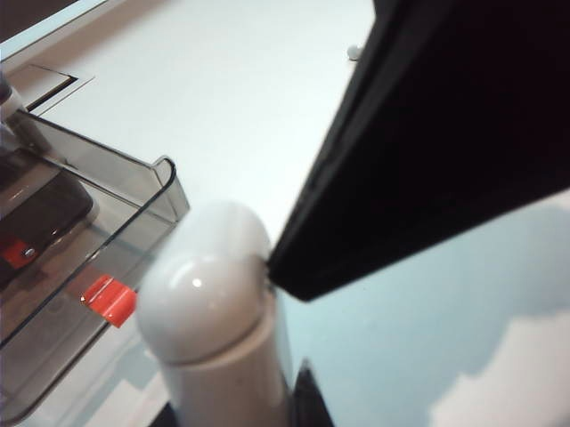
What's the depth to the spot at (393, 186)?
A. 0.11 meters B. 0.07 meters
B
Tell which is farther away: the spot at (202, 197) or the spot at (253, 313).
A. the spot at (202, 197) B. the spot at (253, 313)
A
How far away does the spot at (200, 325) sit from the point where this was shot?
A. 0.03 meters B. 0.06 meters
B
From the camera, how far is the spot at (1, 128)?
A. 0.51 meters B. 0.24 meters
B
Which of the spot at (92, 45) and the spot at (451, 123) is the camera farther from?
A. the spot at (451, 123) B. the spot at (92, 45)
B
